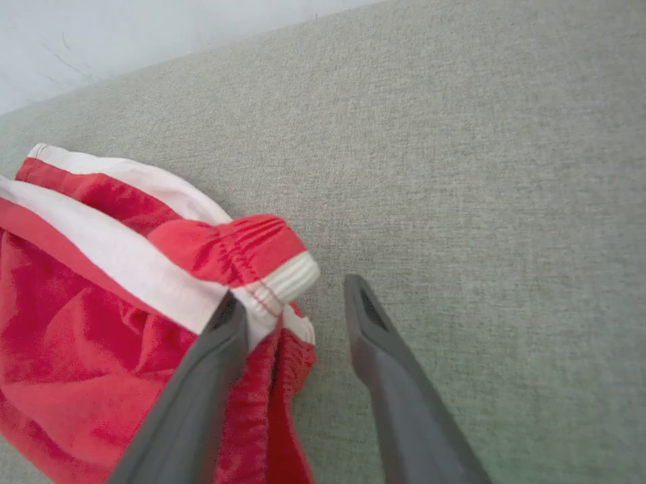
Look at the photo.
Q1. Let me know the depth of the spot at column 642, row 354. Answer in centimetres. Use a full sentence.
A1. In this image, the depth of the spot at column 642, row 354 is roughly 10 cm.

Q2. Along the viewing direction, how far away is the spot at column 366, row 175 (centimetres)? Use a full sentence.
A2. The spot at column 366, row 175 has a depth from the camera of 15 cm.

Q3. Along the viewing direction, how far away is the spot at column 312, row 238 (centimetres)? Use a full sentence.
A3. The spot at column 312, row 238 has a depth from the camera of 15 cm.

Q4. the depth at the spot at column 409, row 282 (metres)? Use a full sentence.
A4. The spot at column 409, row 282 is at a depth of 0.13 m.

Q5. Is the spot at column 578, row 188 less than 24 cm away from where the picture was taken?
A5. yes

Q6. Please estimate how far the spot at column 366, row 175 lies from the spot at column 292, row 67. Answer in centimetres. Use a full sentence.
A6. The real-world distance between the spot at column 366, row 175 and the spot at column 292, row 67 is approximately 11 cm.

